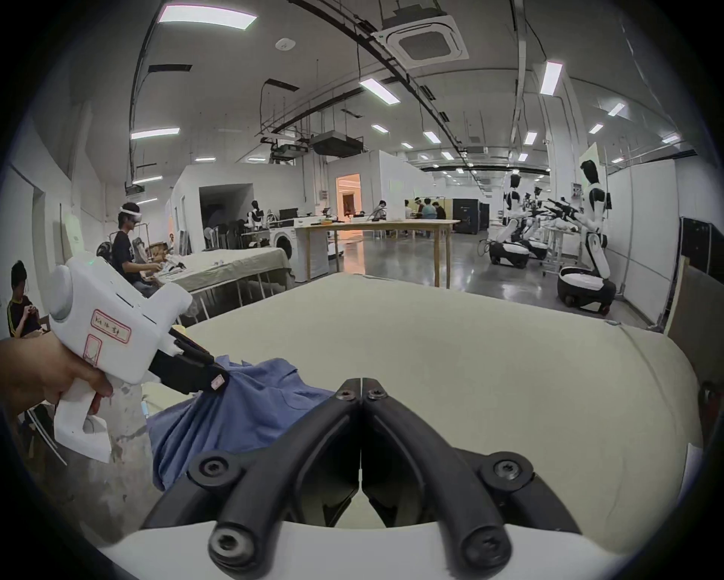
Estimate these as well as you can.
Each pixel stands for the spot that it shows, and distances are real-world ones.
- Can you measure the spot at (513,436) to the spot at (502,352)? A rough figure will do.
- Approx. 0.3 metres.
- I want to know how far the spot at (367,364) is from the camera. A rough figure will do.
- Approx. 0.5 metres.
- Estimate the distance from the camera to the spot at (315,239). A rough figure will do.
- Approx. 2.8 metres.
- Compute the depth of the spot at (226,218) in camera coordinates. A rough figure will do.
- Approx. 6.4 metres.
